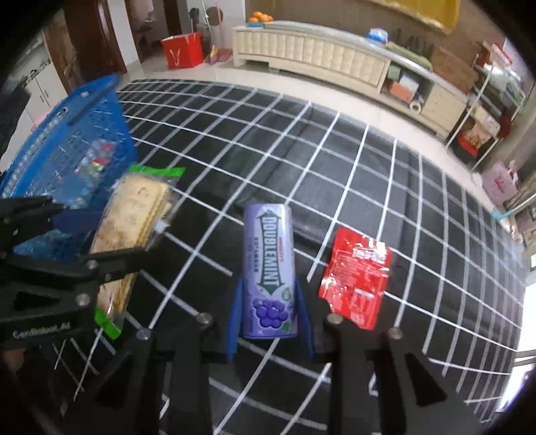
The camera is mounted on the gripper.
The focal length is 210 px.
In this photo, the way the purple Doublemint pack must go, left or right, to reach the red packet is right.
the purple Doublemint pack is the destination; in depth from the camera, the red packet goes closer
